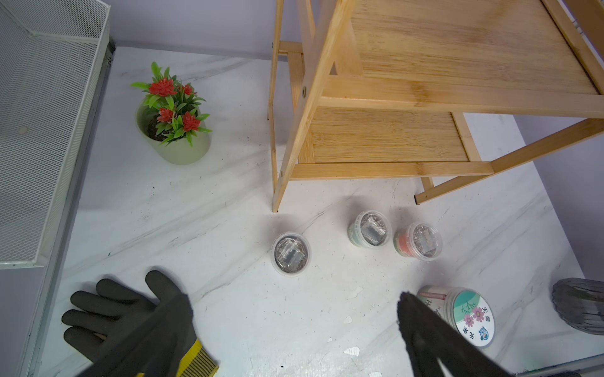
How long would a straight line from point x=70, y=361 to the potted red plant located at x=173, y=120 be?
Answer: My estimate is 36.9 cm.
What's the straight distance from point x=509, y=104 over to point x=356, y=331?
Answer: 39.0 cm or so.
Distance of point x=59, y=193 relative to point x=150, y=24?
Answer: 45.2 cm or so.
